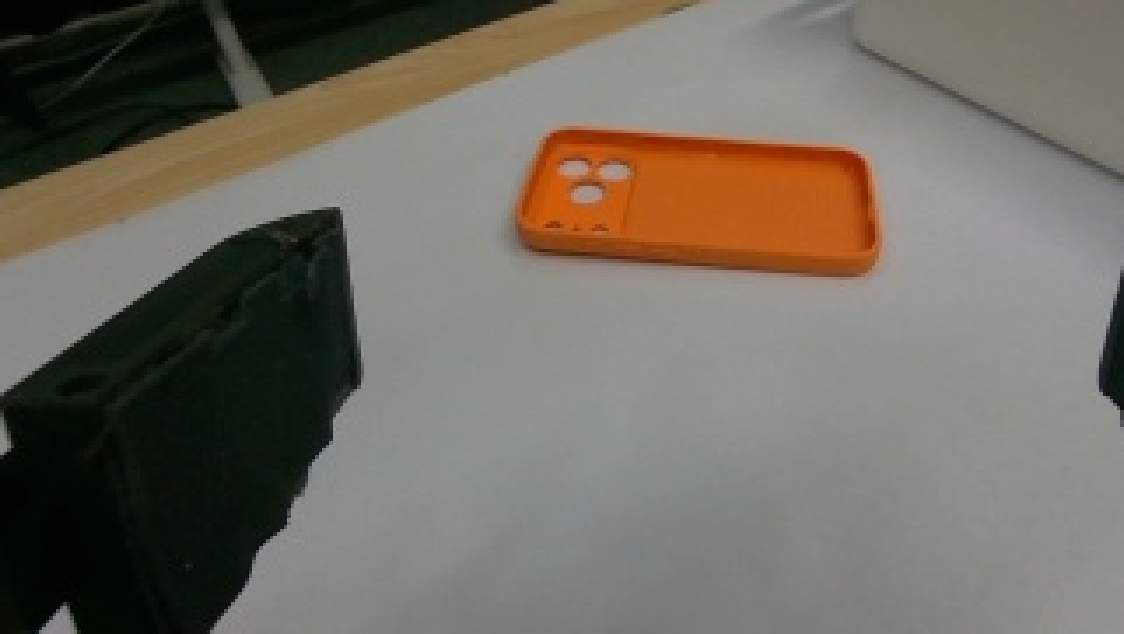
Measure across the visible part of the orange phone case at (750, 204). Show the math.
True size ≈ 15.5 cm
Edge pixels: (526, 187), (875, 214)
Size in pixels = √((875 - 526)² + (214 - 187)²) = 350 px
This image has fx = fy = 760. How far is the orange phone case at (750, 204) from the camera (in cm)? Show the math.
Depth = focal length × true size / size in pixels = 760 × 15.5 / 350 = 33.7 cm
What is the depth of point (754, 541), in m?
0.225
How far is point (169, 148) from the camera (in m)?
0.408
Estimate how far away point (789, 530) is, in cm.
22.7
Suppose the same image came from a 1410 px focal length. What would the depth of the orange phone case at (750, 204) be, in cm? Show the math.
Depth = focal length × true size / size in pixels = 1410 × 15.5 / 350 = 62.4 cm
